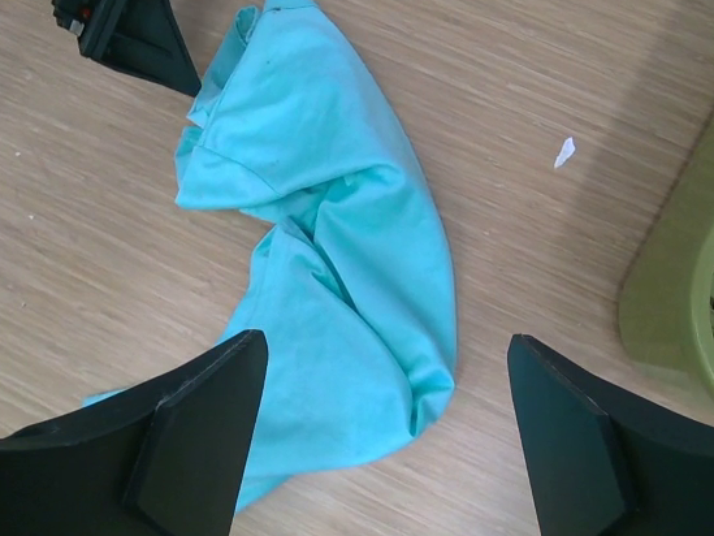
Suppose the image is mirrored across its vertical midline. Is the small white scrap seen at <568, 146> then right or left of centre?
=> left
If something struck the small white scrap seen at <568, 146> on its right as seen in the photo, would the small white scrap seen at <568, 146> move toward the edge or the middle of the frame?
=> the middle
